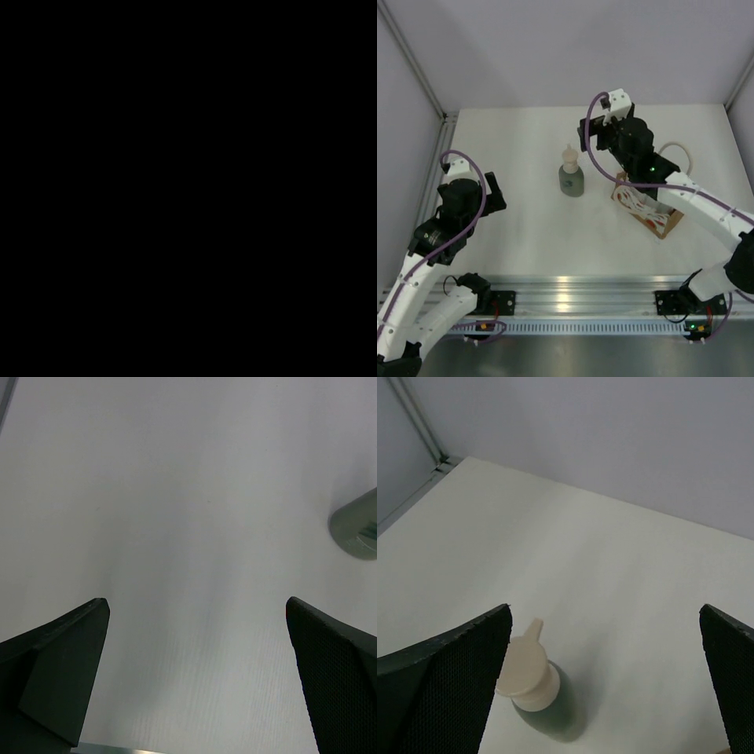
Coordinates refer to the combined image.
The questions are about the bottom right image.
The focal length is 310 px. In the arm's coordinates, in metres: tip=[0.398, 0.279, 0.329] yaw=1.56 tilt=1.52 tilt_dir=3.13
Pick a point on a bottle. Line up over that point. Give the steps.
Bottle: pixel (529, 679)
Where the gripper would land: (611, 727)
Error right in the image: about -0.059 m
Error up in the image: about -0.001 m
Image right, in the arm's axes = (cos(yaw), sin(yaw)) = (cos(1.56), sin(1.56)) = (0.011, 1.000)
Image up, in the arm's axes = (-sin(yaw), cos(yaw)) = (-1.000, 0.011)
Move = error right * image right + error up * image up = -0.059 * (0.011, 1.000) + (-0.001) * (-1.000, 0.011) = (0.000, -0.059) m
Goal = tip + move = (0.398, 0.279) + (0.000, -0.059) = (0.398, 0.220) m
Length of the move = sqrt(0.000^2 + (-0.059)^2) = 0.059 m
Lined up already (within 0.02 m)? 0.059 >= 0.02, so no
